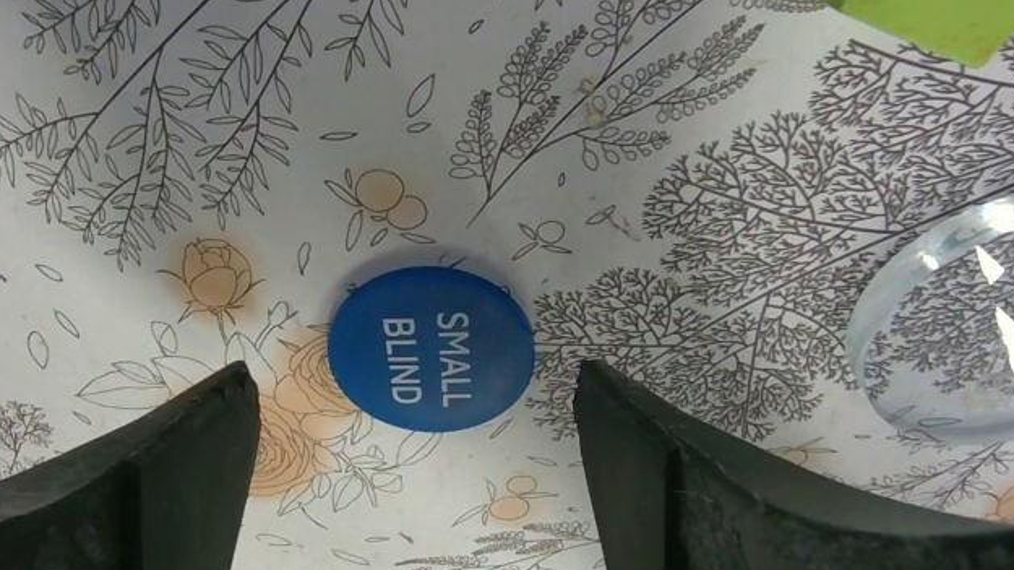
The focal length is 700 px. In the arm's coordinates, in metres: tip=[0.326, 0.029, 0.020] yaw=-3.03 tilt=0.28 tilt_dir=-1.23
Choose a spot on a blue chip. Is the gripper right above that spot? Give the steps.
Blue chip: at (430, 341)
Spot straight below the gripper: (421, 334)
Offset right in the picture: about 0.003 m
Offset up in the picture: about -0.002 m
Picture right, in the arm's axes = (cos(yaw), sin(yaw)) = (cos(-3.03), sin(-3.03)) = (-0.994, -0.111)
Picture up, in the arm's axes = (-sin(yaw), cos(yaw)) = (0.111, -0.994)
Move = offset right * picture right + offset up * picture up = 0.003 * (-0.994, -0.111) + (-0.002) * (0.111, -0.994) = (-0.003, 0.002) m
Target = tip + move = (0.326, 0.029) + (-0.003, 0.002) = (0.323, 0.031) m
Distance to move = sqrt((-0.003)^2 + 0.002^2) = 0.004 m
Lined up (within 0.02 m)? 0.004 < 0.02, so yes
